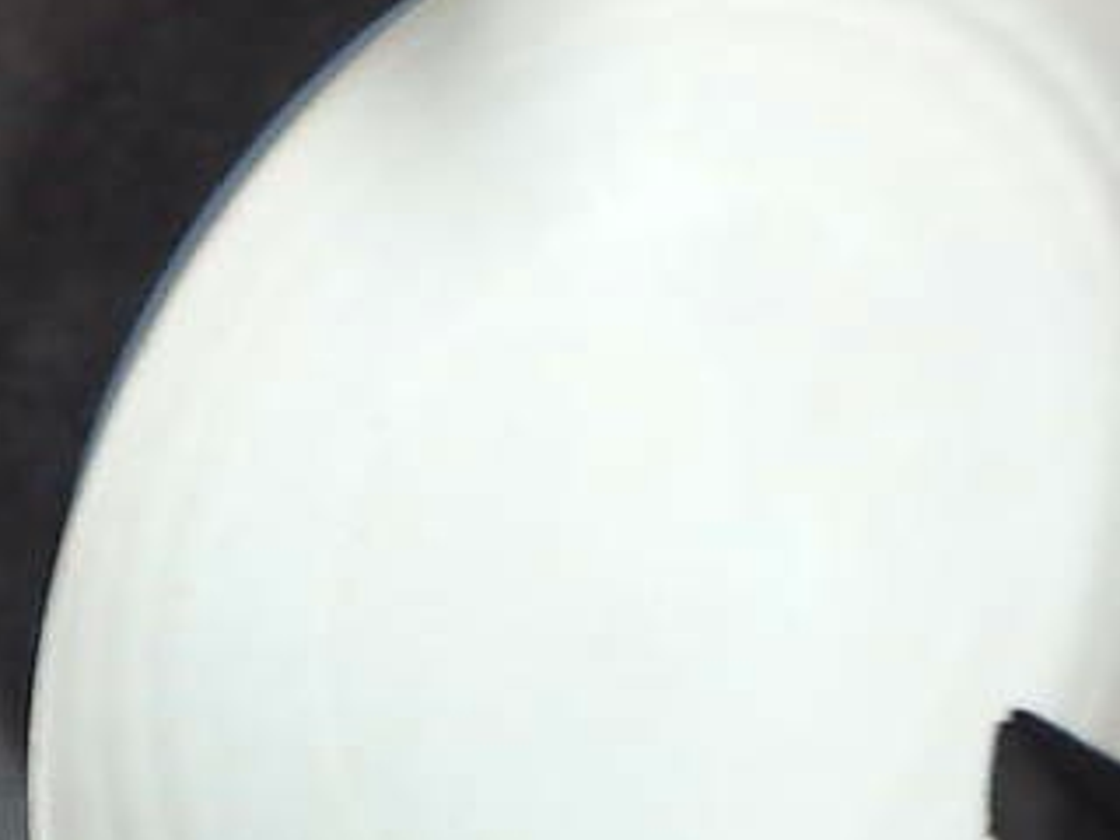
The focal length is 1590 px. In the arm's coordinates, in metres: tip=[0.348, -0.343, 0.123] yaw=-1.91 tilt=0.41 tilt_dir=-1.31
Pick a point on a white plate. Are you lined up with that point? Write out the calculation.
White plate: pixel (757, 355)
Where the gripper would land: (229, 538)
Offset right in the picture: about 0.079 m
Offset up in the picture: about 0.019 m
Picture right, in the arm's axes = (cos(yaw), sin(yaw)) = (cos(-1.91), sin(-1.91)) = (-0.333, -0.943)
Picture up, in the arm's axes = (-sin(yaw), cos(yaw)) = (0.943, -0.333)
Move = offset right * picture right + offset up * picture up = 0.079 * (-0.333, -0.943) + 0.019 * (0.943, -0.333) = (-0.008, -0.081) m
New position = tip + move = (0.348, -0.343) + (-0.008, -0.081) = (0.340, -0.424) m
Distance to move = sqrt((-0.008)^2 + (-0.081)^2) = 0.081 m
Lined up (within 0.02 m)? 0.081 >= 0.02, so no
